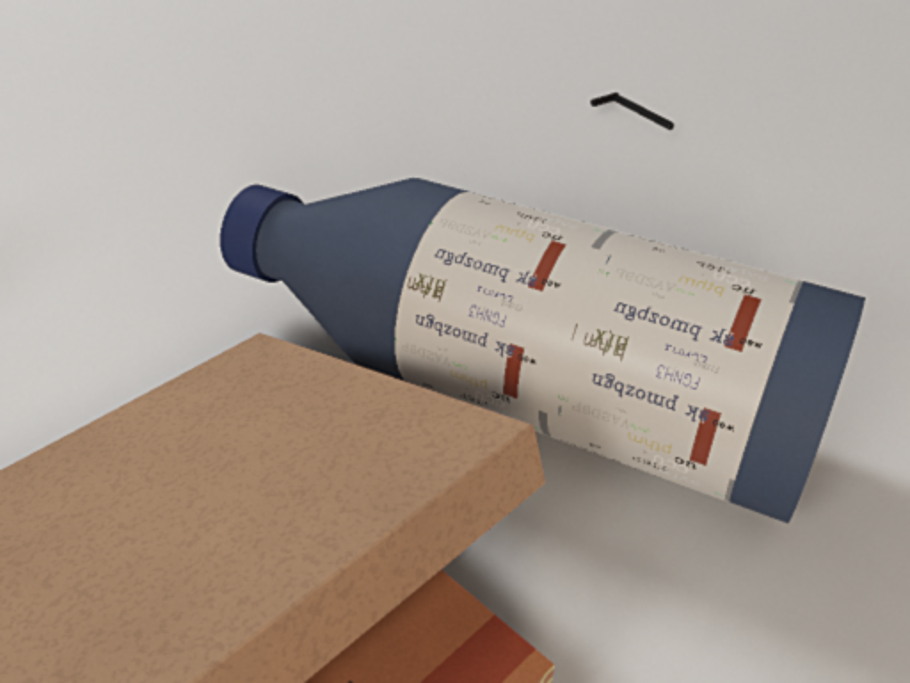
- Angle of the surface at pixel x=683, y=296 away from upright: 72 deg
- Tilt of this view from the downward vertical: 51 deg
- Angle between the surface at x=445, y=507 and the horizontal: 71 deg
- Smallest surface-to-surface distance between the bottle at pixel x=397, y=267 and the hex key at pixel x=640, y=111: 6.9 in
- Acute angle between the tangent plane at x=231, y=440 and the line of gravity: 72 deg
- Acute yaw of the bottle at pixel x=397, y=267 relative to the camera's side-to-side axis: 28 deg
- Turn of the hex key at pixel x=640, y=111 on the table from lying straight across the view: 57 deg
